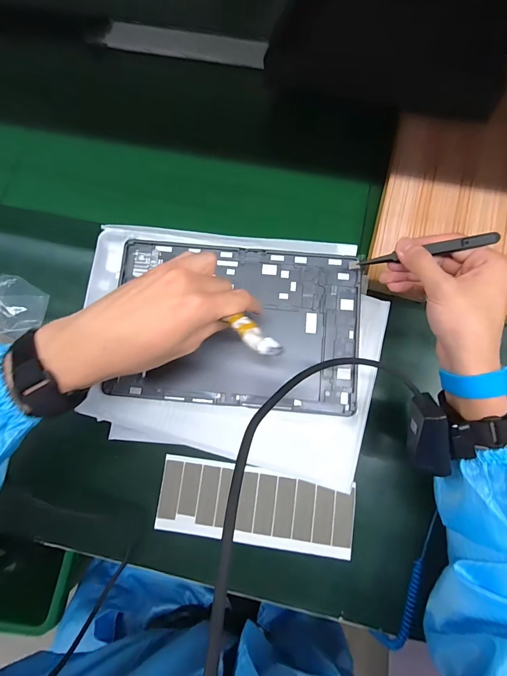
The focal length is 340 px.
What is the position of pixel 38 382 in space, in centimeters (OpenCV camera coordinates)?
(-14.2, 2.9, 22.5)

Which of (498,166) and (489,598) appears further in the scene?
(498,166)

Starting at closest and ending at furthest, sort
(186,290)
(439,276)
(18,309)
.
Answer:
(186,290) → (439,276) → (18,309)

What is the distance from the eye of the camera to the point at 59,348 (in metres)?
0.23

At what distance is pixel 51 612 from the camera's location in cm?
49.8

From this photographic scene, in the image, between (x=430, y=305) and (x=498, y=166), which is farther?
(x=498, y=166)

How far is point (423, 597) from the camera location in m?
0.35

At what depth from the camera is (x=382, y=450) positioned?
0.43m

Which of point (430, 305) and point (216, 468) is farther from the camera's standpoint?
point (216, 468)

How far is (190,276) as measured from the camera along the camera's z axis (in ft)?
0.80

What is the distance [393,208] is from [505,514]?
33.8 cm

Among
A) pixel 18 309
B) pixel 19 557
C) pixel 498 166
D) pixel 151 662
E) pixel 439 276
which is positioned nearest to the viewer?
pixel 439 276

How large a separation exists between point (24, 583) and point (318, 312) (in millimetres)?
739

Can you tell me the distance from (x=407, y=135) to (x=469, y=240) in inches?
9.11

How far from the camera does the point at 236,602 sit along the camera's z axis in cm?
47.1

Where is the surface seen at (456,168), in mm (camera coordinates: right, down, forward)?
(255, -213, 428)

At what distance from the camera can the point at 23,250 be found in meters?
0.49

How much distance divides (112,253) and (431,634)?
493 millimetres

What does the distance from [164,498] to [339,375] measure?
0.24 metres

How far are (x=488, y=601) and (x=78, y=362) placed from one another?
0.38 m

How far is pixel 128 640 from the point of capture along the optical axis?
1.212ft

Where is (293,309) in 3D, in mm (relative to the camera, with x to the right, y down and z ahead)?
(42, -31, 361)

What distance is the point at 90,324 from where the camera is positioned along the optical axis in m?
0.24
